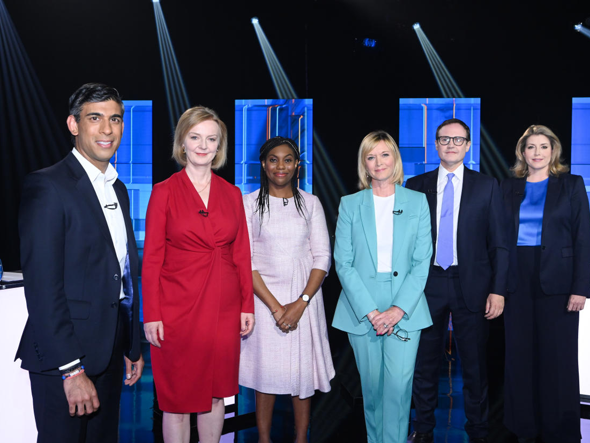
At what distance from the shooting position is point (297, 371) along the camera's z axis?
105 inches

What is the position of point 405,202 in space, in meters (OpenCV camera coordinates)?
(0.57, -0.10, 2.57)

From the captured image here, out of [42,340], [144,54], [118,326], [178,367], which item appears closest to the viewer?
[42,340]

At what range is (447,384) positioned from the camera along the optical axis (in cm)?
415

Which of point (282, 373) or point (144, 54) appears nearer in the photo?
point (282, 373)

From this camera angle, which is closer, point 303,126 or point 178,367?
point 178,367

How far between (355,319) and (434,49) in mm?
4420

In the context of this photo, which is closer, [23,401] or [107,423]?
[107,423]

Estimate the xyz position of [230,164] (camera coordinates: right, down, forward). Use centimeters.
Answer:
(-81, -70, 630)

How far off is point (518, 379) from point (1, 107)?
5.92 metres

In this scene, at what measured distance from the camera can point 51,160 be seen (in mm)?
6100

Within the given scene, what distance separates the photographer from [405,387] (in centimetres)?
249

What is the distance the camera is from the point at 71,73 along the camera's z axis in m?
5.98

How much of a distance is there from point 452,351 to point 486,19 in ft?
12.4

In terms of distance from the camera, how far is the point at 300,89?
6.19m

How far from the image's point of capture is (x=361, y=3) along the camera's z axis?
6.01m

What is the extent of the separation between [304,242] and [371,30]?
4.16m

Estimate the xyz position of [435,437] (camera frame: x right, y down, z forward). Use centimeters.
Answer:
(86, 132, 307)

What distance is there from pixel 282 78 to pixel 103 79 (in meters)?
2.11

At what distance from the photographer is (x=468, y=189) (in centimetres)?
284

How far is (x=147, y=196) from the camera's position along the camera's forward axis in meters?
6.55

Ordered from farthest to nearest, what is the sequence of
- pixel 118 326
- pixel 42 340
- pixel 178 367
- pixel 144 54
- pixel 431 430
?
pixel 144 54 → pixel 431 430 → pixel 178 367 → pixel 118 326 → pixel 42 340

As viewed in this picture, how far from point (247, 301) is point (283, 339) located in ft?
1.24
